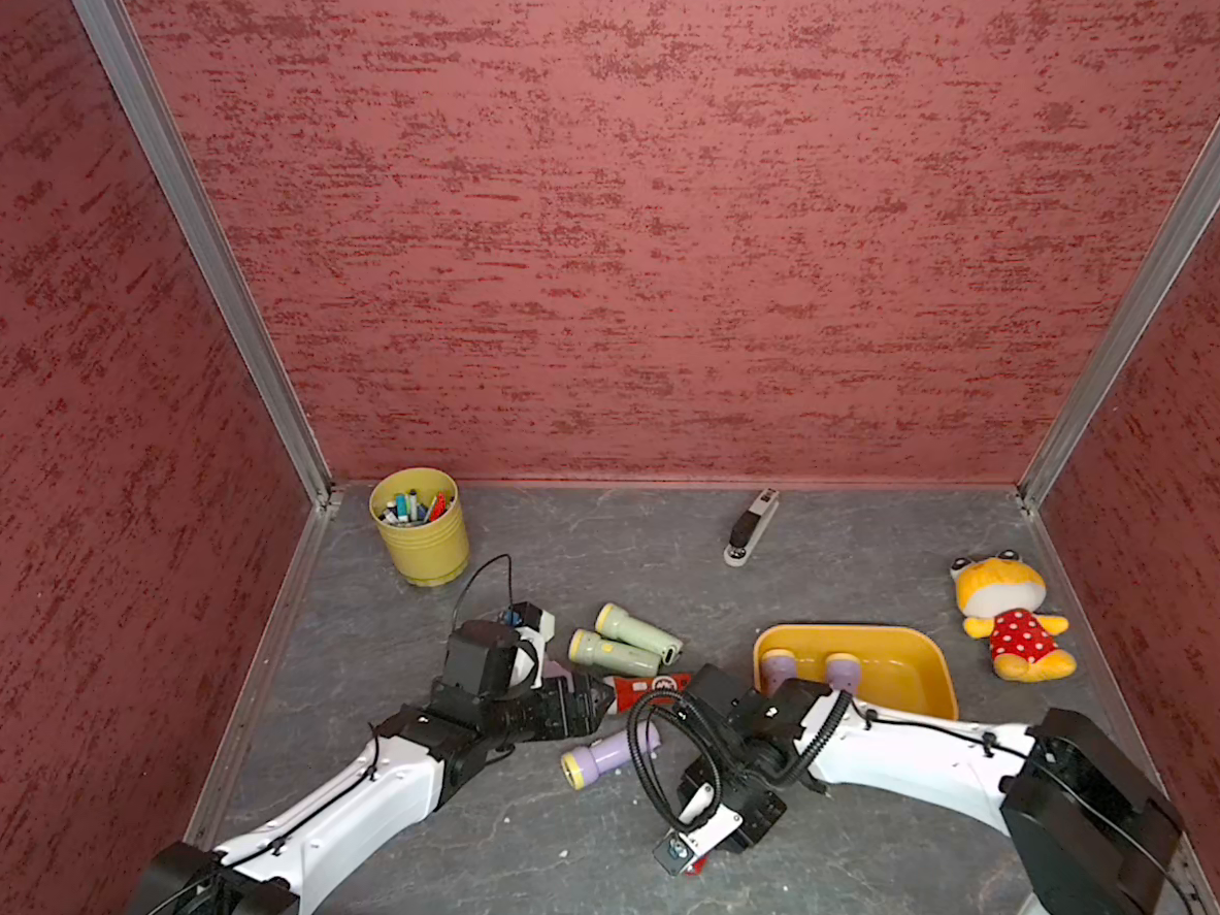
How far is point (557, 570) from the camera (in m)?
1.12
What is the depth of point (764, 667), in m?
0.98
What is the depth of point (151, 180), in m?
0.84
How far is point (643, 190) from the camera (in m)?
0.88
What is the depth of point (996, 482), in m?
1.28
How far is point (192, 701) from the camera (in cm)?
93.5
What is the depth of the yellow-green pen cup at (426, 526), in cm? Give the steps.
Opposite edges: (398, 469), (455, 584)
Physical size ≈ 17.7 cm
Apparent size = sqrt((455 - 398)^2 + (584 - 469)^2) = 128 px
Focal length ≈ 750 px
Depth = focal length * physical size / apparent size = 750 * 17.7 / 128 = 103.7 cm
